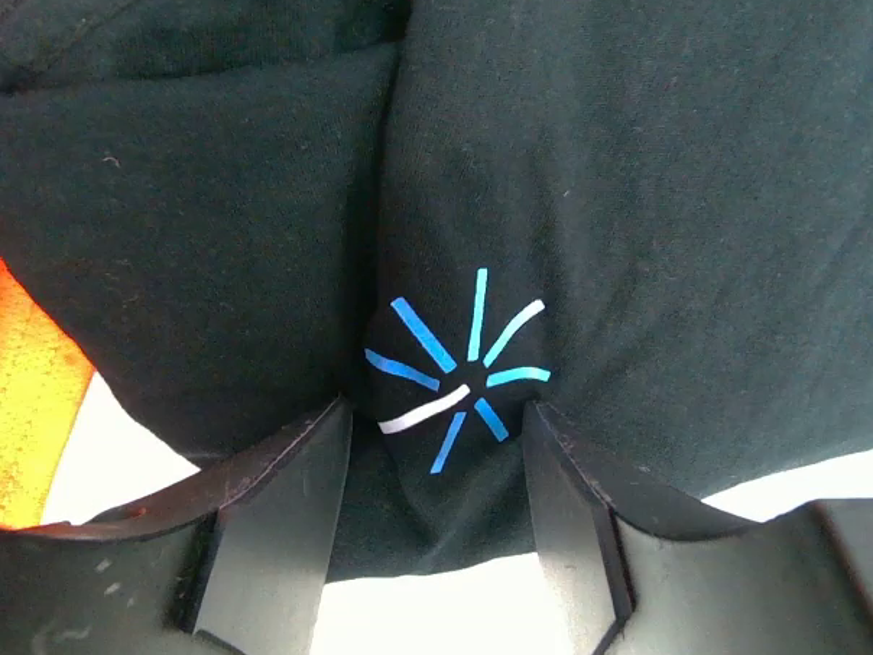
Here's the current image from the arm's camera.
Q: Do we move right or left to line up with the black t-shirt at pixel (x=649, y=207)? Tell me briefly.
A: Right, that's it.
Q: How far should the end effector advance along its axis to be level with the black t-shirt at pixel (x=649, y=207)? Answer in cm. Tell me briefly.
A: Approx. 2.9 cm.
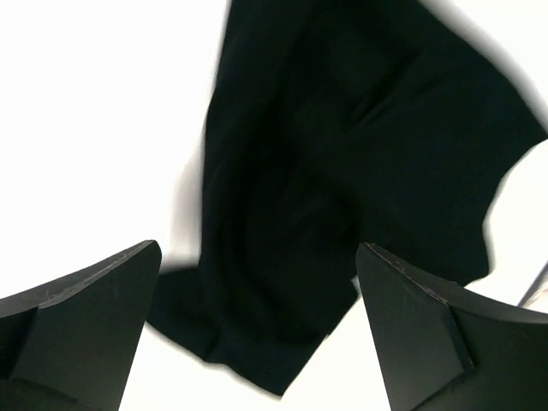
Q: Do we move right or left to line up with the black t-shirt at pixel (x=342, y=171)? Tell me briefly.
A: Right, that's it.
Q: How far should the end effector advance along its axis to be level with the black t-shirt at pixel (x=342, y=171)? Answer in cm. Tell me briefly.
A: Approx. 10.1 cm.
